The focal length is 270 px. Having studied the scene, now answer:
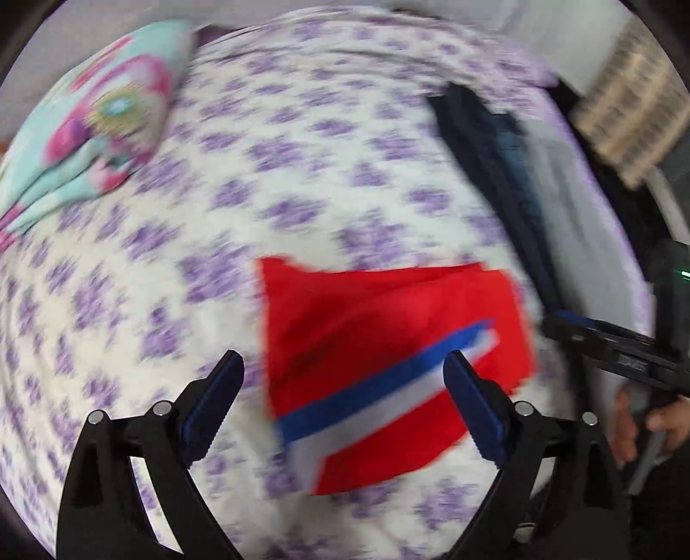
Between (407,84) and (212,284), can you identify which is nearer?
(212,284)

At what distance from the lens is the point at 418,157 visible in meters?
0.320

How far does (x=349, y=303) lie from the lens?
0.196 m

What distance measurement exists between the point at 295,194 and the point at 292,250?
0.068 m

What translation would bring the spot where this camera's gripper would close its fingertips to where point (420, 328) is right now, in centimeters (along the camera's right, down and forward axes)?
(6.0, 0.0, 6.7)

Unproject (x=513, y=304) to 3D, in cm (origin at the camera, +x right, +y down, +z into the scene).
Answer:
(16.8, 2.1, 22.2)

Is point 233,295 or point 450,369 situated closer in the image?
point 450,369

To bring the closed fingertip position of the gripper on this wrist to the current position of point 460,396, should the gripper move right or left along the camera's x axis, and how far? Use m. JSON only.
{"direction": "right", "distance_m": 0.047}

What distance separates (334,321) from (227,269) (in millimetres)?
115

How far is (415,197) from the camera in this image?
0.290m

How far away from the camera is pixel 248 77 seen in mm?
350

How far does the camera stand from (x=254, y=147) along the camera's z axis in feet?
0.939

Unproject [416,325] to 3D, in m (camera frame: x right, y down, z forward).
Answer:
(0.057, 0.033, 0.197)

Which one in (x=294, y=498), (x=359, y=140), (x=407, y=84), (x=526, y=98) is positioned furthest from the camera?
(x=526, y=98)

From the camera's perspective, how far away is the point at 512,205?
1.023 feet

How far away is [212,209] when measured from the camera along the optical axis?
0.246 m

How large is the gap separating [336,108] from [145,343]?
39.0 cm

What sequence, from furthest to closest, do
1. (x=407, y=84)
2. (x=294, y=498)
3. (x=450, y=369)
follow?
1. (x=407, y=84)
2. (x=294, y=498)
3. (x=450, y=369)

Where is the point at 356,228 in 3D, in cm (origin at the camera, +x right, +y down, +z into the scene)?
(1.4, -5.6, 26.4)

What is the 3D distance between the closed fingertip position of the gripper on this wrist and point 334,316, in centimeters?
6.3

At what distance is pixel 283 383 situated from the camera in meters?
0.182

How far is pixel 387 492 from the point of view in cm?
17.5

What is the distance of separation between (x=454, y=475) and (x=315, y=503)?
0.129 meters

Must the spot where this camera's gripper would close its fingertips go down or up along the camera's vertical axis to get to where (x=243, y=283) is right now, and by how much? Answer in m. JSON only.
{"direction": "up", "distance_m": 0.035}

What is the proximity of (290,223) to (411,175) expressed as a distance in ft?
0.537

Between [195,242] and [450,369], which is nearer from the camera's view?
[450,369]

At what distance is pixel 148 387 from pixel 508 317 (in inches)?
13.10
